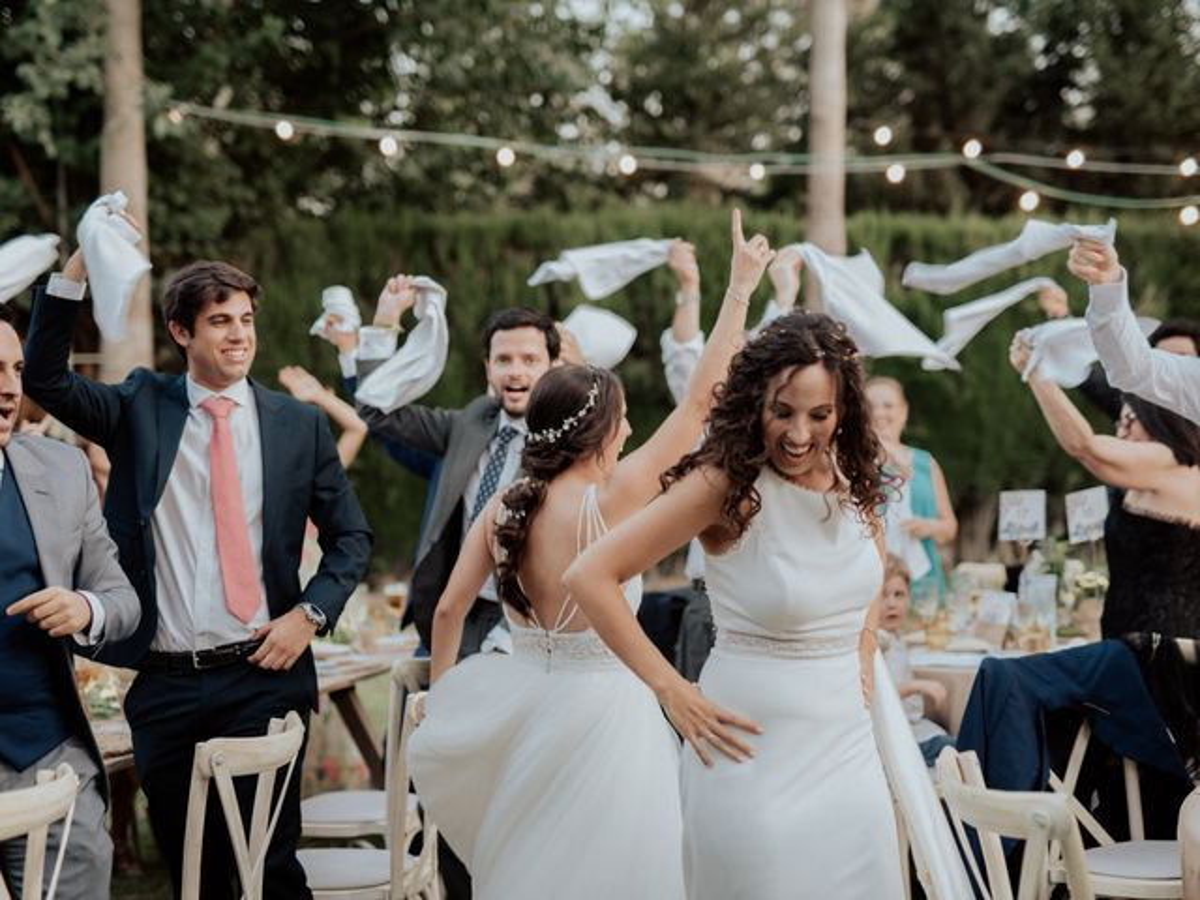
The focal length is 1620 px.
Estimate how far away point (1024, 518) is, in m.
5.73
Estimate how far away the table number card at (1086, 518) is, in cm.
557.0
